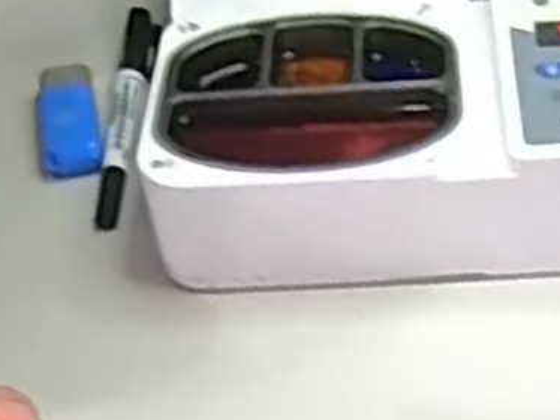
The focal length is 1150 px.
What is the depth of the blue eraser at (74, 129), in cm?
48.5
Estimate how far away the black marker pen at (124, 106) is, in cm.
49.1
